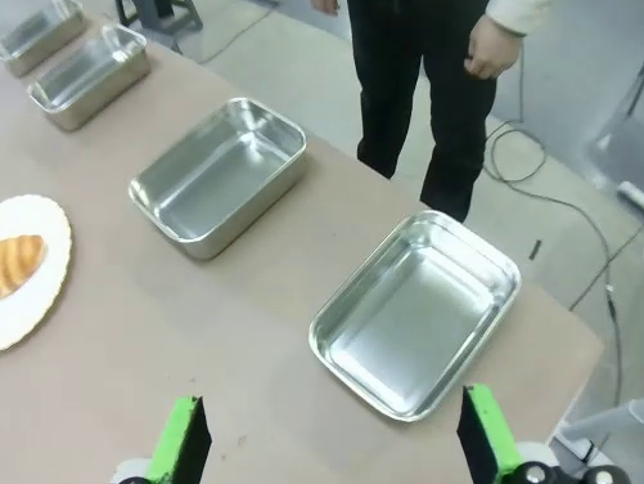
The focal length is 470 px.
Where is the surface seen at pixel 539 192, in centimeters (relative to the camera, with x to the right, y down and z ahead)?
(80.4, -19.3, 159.0)

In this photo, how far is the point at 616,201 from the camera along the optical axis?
156.1cm

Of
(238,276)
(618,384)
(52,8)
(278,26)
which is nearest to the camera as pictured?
(238,276)

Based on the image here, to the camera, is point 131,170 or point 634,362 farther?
point 634,362

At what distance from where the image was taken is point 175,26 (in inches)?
83.37

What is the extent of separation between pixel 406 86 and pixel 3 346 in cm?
107.1

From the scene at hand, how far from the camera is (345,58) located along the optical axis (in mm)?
2031

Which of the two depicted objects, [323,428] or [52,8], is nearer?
[323,428]

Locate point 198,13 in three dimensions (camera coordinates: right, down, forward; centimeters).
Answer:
(-67.5, -128.4, 232.2)

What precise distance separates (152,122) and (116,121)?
63 mm

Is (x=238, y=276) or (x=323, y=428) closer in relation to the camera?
(x=323, y=428)

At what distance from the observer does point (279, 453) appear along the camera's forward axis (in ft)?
1.264

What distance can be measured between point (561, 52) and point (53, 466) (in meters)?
2.547

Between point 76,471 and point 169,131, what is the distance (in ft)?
1.426

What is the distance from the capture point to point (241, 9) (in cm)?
230.3

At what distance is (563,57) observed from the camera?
6.618ft

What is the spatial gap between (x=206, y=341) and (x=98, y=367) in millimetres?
122

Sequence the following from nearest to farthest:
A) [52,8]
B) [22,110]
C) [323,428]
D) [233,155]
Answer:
[323,428]
[233,155]
[22,110]
[52,8]

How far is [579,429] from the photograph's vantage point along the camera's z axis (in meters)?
1.009

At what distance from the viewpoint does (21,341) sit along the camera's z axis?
0.449 m

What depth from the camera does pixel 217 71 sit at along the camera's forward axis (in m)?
2.042

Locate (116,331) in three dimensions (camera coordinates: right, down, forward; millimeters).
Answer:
(-218, 92, 453)

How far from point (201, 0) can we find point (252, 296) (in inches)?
98.34
